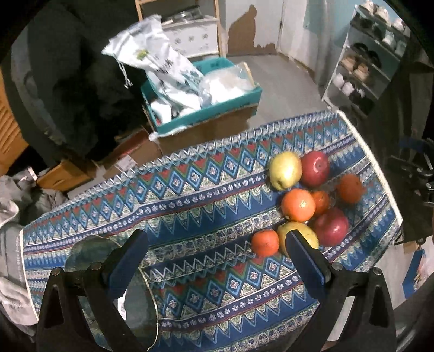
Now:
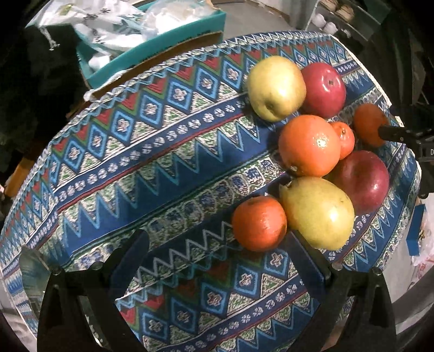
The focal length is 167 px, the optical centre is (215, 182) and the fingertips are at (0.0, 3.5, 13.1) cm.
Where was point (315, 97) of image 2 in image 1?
[308, 176]
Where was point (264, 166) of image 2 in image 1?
[272, 214]
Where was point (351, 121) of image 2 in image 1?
[336, 187]
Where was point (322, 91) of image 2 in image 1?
[312, 172]
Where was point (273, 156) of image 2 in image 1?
[278, 209]
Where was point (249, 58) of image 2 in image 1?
[274, 143]
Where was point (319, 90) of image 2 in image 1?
[311, 171]
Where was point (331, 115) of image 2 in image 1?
[317, 186]
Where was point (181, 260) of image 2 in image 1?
[200, 265]
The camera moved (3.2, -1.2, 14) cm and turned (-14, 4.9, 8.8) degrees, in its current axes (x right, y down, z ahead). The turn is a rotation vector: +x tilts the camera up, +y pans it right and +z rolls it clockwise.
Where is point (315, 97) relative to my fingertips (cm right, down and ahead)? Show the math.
Same point in image 1: (308, 176)
Lens distortion: too large to triangulate
Estimated depth ≈ 14.4 cm
Right of the camera ≈ 11.2 cm
Down from the camera ≈ -9.5 cm
From the fingertips = (right, down, depth) - fingertips = (11.2, -9.5, 14.4) - (0.0, 3.5, 13.1) = (11.2, -13.0, 1.3) cm
Would closing now pinch that exact spot? no
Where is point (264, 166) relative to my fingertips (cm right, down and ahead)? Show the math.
Same point in image 1: (272, 214)
Lens distortion: small
Corrected for the turn = (272, 214) rotated by (14, -4.9, -8.8) degrees = (257, 165)
Disparity in x = 257 - 264 = -7 px, too small to triangulate
Estimated depth ≈ 16.7 cm
Right of the camera = (x - centre x) × depth / focal length = (264 - 215) × 16.7 / 167 = 4.9 cm
Down from the camera = (y - centre y) × depth / focal length = (166 - 182) × 16.7 / 167 = -1.6 cm
From the fingertips = (right, down, depth) - fingertips = (4.9, -1.6, 16.7) - (0.0, 3.5, 13.1) = (4.9, -5.1, 3.6) cm
Would closing now pinch that exact spot? no
